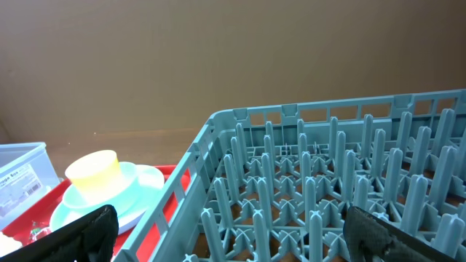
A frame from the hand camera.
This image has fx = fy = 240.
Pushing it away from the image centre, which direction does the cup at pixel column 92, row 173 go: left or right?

Left.

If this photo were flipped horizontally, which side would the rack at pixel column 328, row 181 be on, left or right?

Left.

